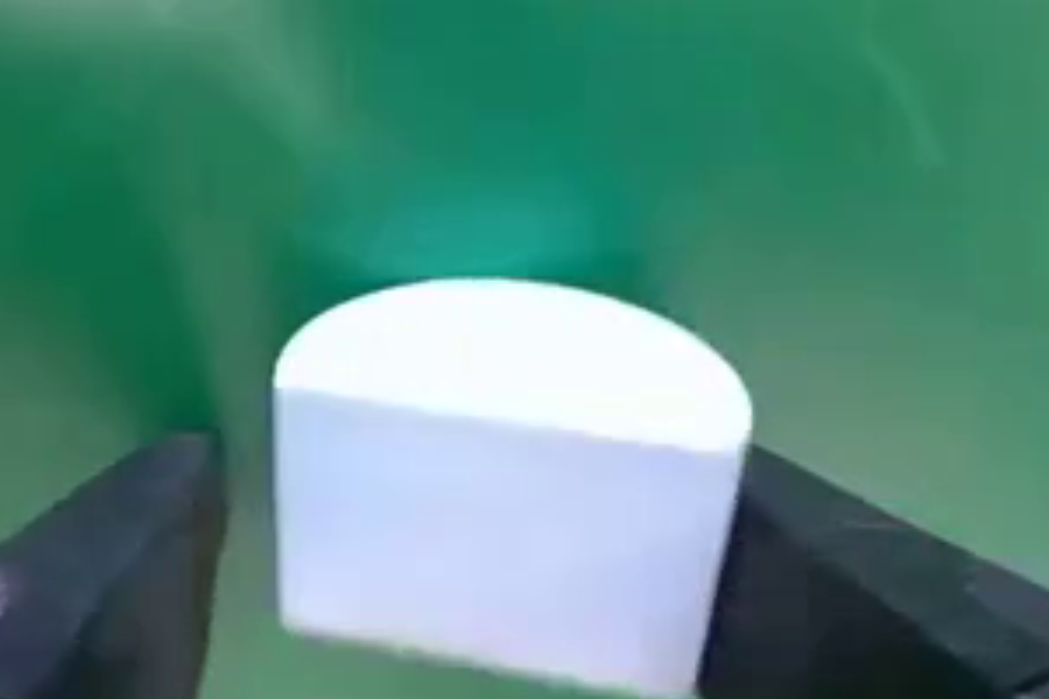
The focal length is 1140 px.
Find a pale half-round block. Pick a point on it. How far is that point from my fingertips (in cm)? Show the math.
Where the fingertips would meet: at (469, 482), depth ≈ 10.9 cm
Pale half-round block: at (508, 484), depth ≈ 8.7 cm
Forward = object depth − fingertip depth = 8.7 − 10.9 = -2.2 cm
Right of the fingertips ≈ 0.1 cm
Down from the fingertips ≈ -0.4 cm
Total distance = √(forward² + right² + down²) = √((-2.2)² + 0.1² + (-0.4)²) = 2.2 cm
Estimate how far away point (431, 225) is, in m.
0.10
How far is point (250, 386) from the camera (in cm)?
10.9
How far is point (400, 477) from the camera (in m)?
0.09
